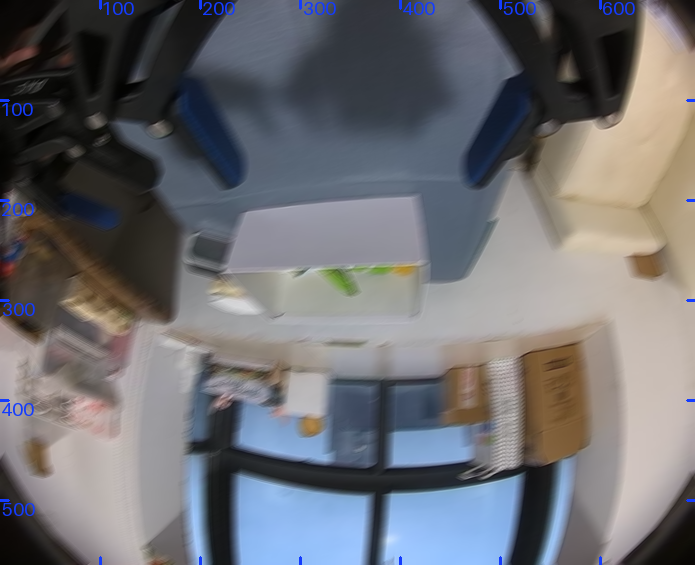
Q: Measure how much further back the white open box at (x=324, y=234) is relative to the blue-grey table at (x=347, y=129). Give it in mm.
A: 66
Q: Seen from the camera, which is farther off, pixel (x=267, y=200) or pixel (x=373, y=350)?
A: pixel (x=373, y=350)
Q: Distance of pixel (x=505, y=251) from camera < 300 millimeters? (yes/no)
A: No
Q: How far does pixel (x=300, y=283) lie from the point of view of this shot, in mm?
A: 557
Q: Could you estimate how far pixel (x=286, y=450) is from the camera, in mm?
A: 950
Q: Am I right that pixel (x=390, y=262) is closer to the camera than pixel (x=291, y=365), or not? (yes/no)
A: Yes
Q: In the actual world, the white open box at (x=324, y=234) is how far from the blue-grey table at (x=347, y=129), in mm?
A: 141
